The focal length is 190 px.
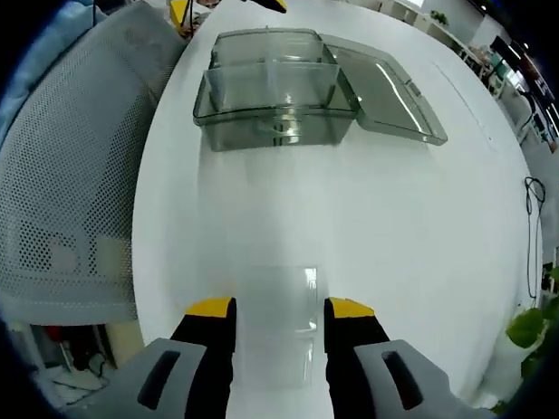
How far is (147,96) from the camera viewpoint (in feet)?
0.63

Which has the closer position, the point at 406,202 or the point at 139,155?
the point at 406,202

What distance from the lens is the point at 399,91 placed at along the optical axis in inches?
6.04

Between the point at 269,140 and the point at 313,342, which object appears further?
the point at 269,140

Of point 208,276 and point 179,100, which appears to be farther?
point 179,100

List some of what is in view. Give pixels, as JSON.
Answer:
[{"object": "mesh chair", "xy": [71, 174]}]

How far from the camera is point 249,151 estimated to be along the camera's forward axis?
0.15 meters

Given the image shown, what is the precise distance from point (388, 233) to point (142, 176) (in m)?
0.22

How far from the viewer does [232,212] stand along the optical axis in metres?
0.14

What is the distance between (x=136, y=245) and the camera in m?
0.13

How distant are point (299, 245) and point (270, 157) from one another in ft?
0.24

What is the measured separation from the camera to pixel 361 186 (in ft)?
0.48

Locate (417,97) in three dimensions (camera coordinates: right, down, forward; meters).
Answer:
(0.160, -0.133, 0.152)

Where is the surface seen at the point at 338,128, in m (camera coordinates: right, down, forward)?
(0.044, -0.061, 0.130)

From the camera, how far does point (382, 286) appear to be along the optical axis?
0.12 m

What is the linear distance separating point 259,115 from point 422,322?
215 millimetres

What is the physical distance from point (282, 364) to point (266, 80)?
22.6 centimetres

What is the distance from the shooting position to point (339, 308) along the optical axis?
87mm
